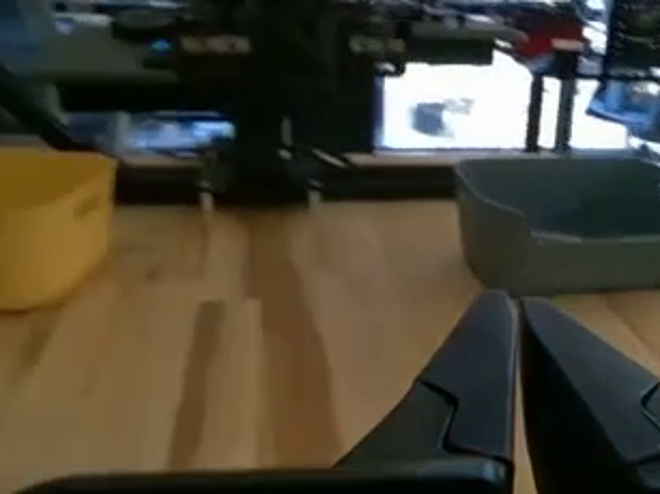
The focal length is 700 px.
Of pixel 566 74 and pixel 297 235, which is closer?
pixel 297 235

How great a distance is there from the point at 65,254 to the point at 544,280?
35.2cm

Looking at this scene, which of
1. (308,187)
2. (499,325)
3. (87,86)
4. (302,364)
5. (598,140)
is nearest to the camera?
(499,325)

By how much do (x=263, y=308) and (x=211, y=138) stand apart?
1.103 ft

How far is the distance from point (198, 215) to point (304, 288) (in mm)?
198

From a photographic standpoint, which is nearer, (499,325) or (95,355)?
(499,325)

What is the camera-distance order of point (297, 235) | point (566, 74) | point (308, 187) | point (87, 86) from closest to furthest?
point (297, 235) → point (308, 187) → point (87, 86) → point (566, 74)

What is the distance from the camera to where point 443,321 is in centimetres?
51.1

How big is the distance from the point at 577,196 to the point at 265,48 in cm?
32.7

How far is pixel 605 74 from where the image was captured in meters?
2.259

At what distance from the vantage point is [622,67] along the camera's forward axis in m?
2.221

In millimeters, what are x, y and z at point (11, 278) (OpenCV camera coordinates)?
(-208, 19, 515)

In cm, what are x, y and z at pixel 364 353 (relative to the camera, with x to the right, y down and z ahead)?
(2.5, 7.0, 47.3)

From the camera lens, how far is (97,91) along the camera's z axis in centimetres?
106.4

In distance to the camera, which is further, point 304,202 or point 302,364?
point 304,202

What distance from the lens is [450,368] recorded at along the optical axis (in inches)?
3.00

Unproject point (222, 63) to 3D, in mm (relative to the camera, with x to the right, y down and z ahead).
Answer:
(-78, -138, 538)

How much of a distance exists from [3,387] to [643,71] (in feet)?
7.526

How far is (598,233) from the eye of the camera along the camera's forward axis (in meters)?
0.659

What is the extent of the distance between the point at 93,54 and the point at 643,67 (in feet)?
5.957

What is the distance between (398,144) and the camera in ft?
11.919

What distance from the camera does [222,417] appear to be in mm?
415

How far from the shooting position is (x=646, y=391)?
0.068 meters
